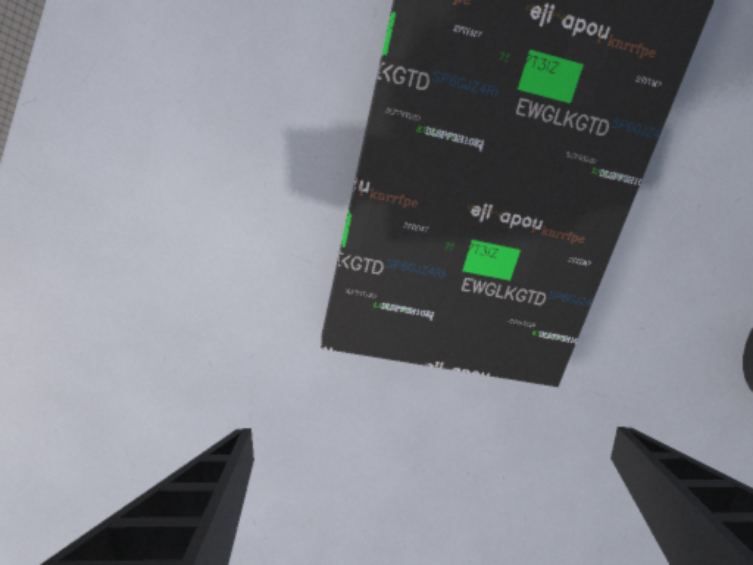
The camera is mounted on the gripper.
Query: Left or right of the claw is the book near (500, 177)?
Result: right
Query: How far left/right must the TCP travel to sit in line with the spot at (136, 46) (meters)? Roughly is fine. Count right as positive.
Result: -0.11
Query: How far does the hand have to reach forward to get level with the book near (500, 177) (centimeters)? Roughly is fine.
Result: 12
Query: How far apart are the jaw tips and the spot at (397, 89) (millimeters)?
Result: 143
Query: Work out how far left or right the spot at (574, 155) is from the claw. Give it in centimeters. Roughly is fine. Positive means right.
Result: +8
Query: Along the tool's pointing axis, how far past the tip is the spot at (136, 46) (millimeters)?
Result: 124
